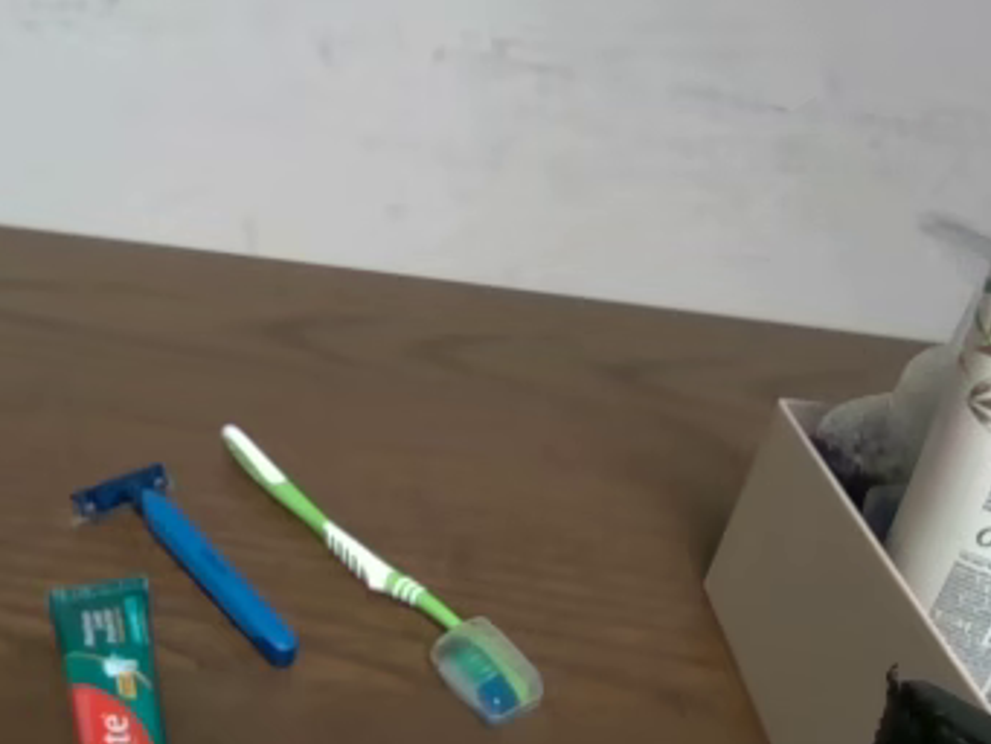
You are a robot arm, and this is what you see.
If the toothpaste tube near x=97, y=611 is nudged a bit to the left in the camera view, does the horizontal gap between it and the green-and-white toothbrush near x=486, y=666 shrink?
no
Someone behind the camera has a finger on the toothpaste tube near x=97, y=611. Should I tell them to slide it left or right to reach the green-and-white toothbrush near x=486, y=666?
right
